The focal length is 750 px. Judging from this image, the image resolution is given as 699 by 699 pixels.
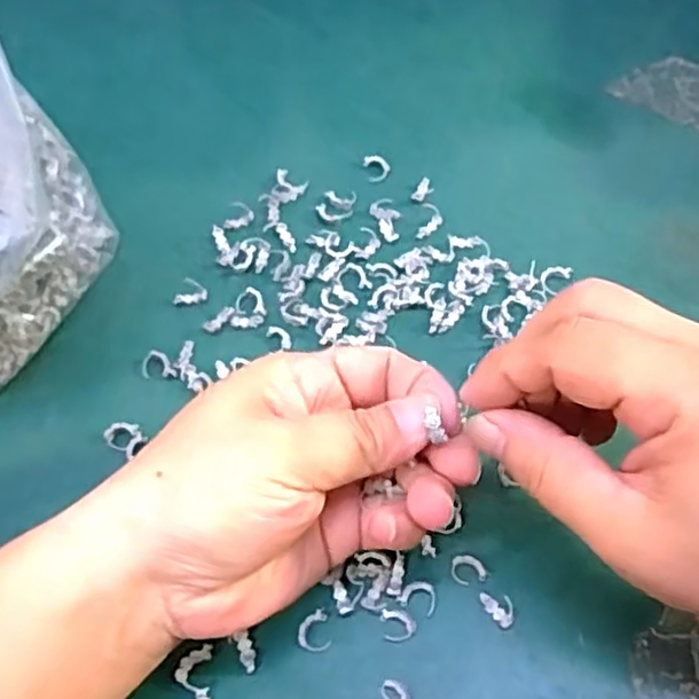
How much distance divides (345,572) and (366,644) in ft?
0.085

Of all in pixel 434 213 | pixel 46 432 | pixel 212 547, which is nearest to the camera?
pixel 212 547

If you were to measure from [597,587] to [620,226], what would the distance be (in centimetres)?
16.9

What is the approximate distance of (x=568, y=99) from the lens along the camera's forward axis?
15.08 inches

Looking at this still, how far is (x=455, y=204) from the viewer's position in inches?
13.83

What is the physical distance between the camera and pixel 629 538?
0.620 feet

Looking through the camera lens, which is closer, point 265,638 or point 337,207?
point 265,638

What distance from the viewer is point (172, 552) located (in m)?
0.206

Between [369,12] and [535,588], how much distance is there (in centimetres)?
32.6

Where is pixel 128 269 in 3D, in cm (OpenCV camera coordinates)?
(-9.7, -3.4, 35.3)

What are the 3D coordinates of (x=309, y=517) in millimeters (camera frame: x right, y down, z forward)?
(-11, 48, 213)

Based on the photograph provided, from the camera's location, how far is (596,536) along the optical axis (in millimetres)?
195

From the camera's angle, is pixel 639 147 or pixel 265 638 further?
pixel 639 147

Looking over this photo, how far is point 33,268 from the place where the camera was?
1.071 ft

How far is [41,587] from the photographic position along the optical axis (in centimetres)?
20.6

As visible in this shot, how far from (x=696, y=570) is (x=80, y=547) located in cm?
16.2

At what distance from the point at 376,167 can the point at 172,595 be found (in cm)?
22.9

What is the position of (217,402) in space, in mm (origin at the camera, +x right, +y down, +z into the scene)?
(-38, 16, 224)

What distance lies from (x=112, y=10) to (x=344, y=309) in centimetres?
24.5

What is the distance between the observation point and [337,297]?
330 mm

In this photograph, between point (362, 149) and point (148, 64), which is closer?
point (362, 149)

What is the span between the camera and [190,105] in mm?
408

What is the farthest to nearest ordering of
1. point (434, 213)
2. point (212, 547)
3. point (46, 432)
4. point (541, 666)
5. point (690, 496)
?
point (434, 213), point (46, 432), point (541, 666), point (212, 547), point (690, 496)
